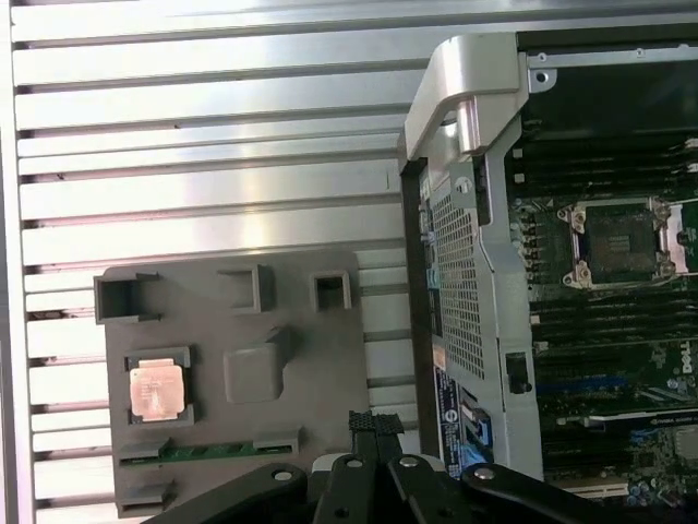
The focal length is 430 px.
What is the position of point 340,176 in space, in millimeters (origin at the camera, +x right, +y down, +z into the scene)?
(-7, -80, 379)

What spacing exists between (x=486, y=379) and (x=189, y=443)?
0.860 feet

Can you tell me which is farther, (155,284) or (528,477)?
(155,284)

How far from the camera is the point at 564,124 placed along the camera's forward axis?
0.332 metres

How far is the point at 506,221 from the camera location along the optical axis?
8.84 inches

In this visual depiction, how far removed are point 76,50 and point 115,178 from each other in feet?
0.393

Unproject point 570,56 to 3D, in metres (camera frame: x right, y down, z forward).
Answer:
(0.111, -0.106, 0.214)

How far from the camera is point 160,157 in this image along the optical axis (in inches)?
14.82

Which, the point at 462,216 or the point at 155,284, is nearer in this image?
the point at 462,216

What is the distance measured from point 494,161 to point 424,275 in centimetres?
14.8

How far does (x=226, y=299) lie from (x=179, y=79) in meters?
0.200

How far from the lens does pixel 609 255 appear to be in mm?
360

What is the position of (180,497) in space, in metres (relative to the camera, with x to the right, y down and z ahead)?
(-0.141, 0.193, 0.359)

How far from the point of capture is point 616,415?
287 millimetres

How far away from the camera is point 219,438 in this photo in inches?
14.24

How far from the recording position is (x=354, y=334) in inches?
14.56

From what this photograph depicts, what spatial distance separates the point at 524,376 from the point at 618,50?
0.169 m

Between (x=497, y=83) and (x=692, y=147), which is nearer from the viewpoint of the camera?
(x=497, y=83)

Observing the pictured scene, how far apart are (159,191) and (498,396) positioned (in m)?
0.317

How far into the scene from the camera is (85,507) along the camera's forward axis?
364 mm

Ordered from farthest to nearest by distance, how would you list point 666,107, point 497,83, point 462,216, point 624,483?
point 624,483
point 666,107
point 462,216
point 497,83

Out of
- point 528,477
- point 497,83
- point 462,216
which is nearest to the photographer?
point 528,477

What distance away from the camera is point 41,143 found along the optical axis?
0.374 m
